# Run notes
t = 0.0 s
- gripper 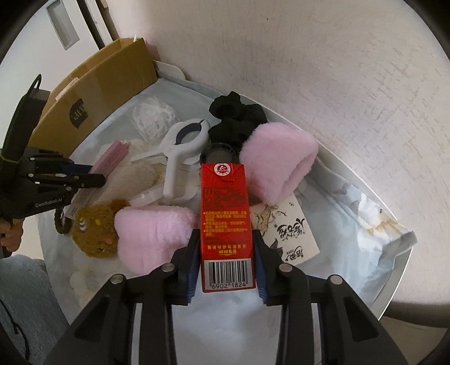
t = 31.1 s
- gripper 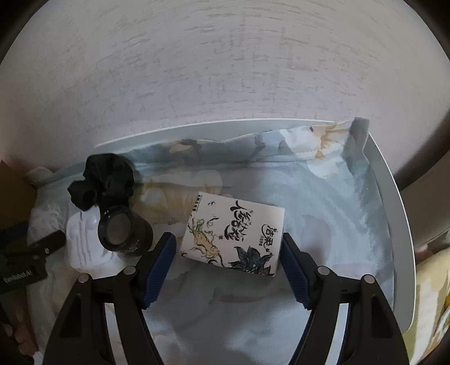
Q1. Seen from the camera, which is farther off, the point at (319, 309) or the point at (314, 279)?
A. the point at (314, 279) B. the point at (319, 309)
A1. A. the point at (314, 279)

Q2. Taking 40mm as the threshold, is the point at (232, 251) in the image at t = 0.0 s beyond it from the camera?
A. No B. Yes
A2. B. Yes

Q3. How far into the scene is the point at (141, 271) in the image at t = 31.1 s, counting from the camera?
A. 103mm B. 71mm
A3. B. 71mm

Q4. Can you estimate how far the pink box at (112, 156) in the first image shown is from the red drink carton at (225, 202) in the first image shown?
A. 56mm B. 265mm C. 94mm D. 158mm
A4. D. 158mm

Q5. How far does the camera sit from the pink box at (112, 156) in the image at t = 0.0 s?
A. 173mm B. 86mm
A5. A. 173mm

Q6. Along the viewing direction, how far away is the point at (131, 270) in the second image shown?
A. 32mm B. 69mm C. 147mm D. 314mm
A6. B. 69mm

